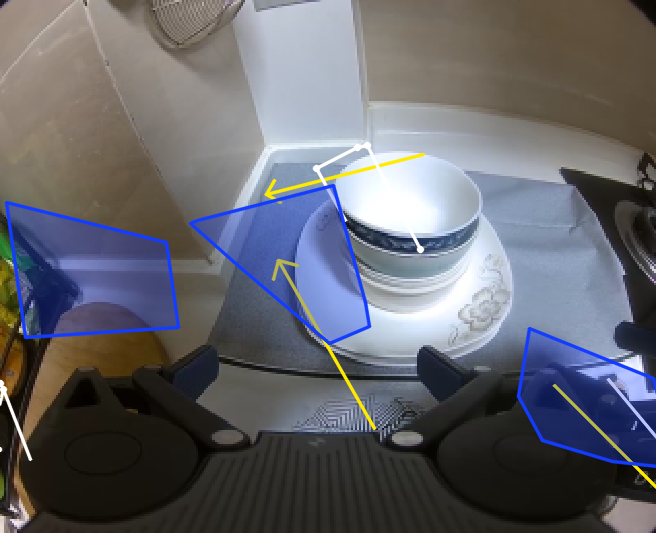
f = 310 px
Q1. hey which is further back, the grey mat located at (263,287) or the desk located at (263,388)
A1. the grey mat

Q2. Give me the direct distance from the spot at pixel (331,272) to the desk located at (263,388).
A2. 129 mm

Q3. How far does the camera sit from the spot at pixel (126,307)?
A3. 339 mm

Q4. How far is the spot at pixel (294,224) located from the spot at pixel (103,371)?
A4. 296 mm

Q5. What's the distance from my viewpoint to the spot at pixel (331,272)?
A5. 303 mm

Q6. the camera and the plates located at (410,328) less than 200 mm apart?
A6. no

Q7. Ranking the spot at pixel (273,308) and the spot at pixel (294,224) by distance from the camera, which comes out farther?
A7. the spot at pixel (294,224)

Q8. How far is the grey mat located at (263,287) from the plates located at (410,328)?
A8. 160 mm

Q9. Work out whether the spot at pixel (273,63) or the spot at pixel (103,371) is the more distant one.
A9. the spot at pixel (273,63)

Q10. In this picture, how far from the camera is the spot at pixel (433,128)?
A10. 477 mm

